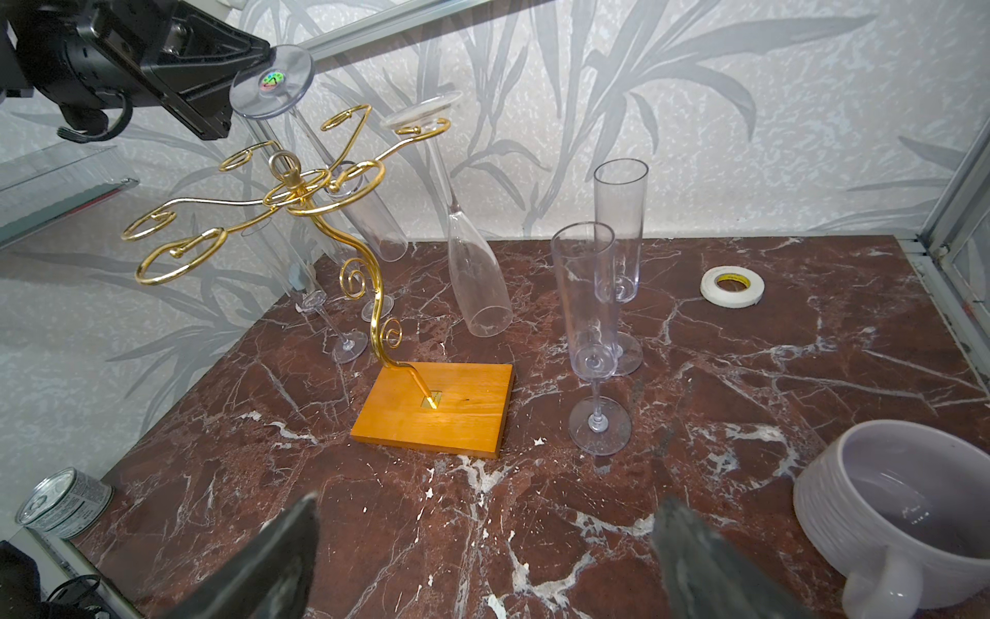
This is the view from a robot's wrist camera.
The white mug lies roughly 394 mm from the fingertips.
